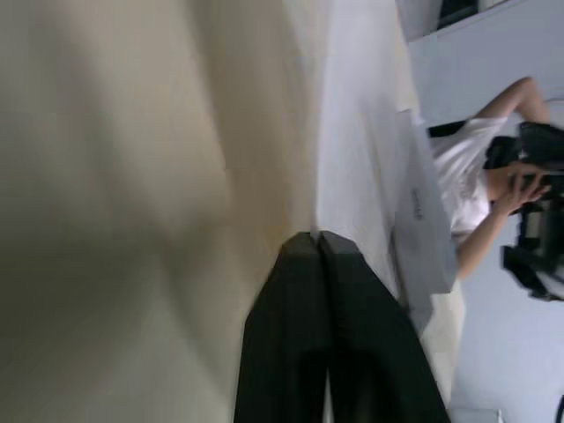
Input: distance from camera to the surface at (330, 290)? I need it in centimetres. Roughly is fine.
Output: 7
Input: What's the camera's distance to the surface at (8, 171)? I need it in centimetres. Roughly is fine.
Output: 8
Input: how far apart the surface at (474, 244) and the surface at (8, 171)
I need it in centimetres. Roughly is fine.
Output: 108
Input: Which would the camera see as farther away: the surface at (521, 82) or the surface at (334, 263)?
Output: surface at (521, 82)
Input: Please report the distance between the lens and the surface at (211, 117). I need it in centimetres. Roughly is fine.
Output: 11
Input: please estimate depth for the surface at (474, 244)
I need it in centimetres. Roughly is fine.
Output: 97
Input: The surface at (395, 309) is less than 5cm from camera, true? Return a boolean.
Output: false
